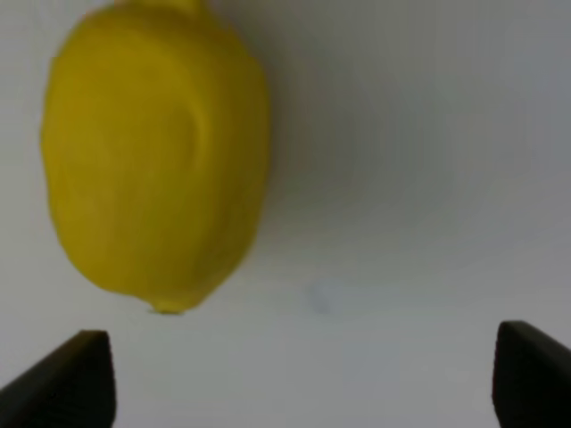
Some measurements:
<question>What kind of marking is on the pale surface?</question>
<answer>a faint bluish smudge</answer>
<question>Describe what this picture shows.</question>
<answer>A blurry yellow lemon-like object rests on a pale surface, with dark gripper tips at the bottom corners.</answer>
<question>Estimate the sideways and vertical offset of the lemon at [156, 161] from the gripper's line of sight.</question>
<answer>0.035 m left / 0.037 m up</answer>
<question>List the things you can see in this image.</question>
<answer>yellow lemon, pale surface, two dark gripper tips</answer>
